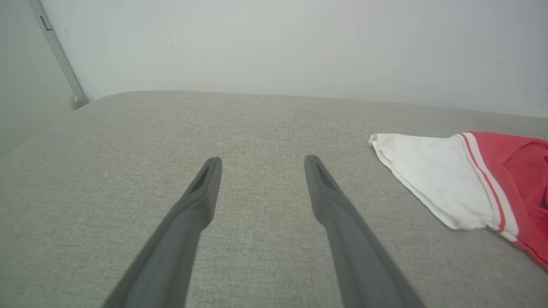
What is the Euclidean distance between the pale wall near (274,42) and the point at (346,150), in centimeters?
My estimate is 38.6 centimeters.
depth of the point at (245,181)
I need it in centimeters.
I'd say 21.5 centimeters.
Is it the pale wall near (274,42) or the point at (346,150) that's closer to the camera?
The point at (346,150), it seems.
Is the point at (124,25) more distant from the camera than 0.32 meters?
Yes
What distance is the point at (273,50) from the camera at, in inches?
Roughly 21.0 inches from the viewpoint.
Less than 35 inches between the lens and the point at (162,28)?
Yes
